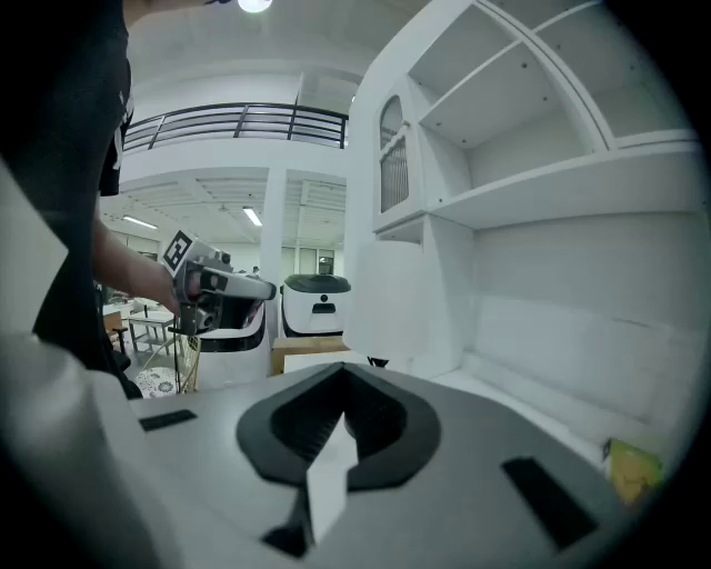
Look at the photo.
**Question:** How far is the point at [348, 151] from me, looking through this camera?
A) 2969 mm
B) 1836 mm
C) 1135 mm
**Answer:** B)

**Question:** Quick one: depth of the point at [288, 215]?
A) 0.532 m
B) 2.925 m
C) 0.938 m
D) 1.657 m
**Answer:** B)

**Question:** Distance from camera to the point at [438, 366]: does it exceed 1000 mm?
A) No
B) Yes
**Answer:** A)

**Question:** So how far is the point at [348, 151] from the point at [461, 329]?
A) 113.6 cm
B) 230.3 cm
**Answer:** B)

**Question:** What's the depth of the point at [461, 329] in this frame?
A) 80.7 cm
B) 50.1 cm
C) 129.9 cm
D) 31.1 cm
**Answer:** B)

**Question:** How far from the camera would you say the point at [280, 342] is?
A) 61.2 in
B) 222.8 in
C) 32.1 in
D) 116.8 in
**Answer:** C)

